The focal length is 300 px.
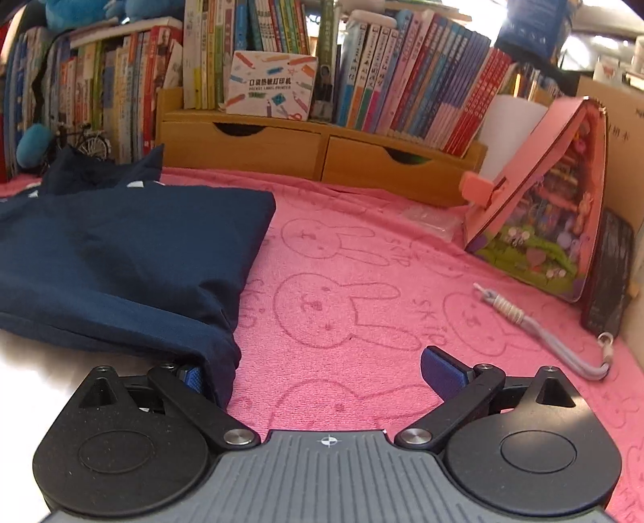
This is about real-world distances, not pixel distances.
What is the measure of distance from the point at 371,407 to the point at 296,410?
0.141 feet

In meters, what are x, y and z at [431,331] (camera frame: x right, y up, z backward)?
(0.079, -0.041, -0.220)

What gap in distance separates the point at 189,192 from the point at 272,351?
155mm

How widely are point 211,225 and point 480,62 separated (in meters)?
0.473

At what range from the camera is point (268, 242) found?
0.276 metres

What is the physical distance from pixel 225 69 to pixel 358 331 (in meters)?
0.430

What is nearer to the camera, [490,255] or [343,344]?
[343,344]

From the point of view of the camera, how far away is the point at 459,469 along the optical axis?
0.145 ft

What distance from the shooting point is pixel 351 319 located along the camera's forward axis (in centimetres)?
21.5

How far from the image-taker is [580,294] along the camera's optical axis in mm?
287

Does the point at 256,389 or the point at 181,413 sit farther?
the point at 256,389

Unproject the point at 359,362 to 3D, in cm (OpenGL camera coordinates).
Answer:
(1.9, -5.3, -18.4)

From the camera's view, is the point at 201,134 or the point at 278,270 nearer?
the point at 278,270

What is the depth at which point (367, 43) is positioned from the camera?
0.325 metres

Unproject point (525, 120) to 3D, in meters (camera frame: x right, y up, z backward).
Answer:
(0.278, 0.223, -0.316)

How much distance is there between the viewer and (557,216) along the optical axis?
0.902 feet

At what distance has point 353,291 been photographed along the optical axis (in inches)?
9.52

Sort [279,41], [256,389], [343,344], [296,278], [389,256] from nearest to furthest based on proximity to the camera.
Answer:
[256,389]
[343,344]
[296,278]
[389,256]
[279,41]

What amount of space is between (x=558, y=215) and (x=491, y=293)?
14.4 cm

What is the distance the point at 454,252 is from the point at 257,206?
22.3 centimetres

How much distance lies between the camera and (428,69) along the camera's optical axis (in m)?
0.363

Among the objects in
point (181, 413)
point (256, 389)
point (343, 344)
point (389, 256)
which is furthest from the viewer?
point (389, 256)

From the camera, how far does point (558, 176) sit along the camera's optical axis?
25.2cm
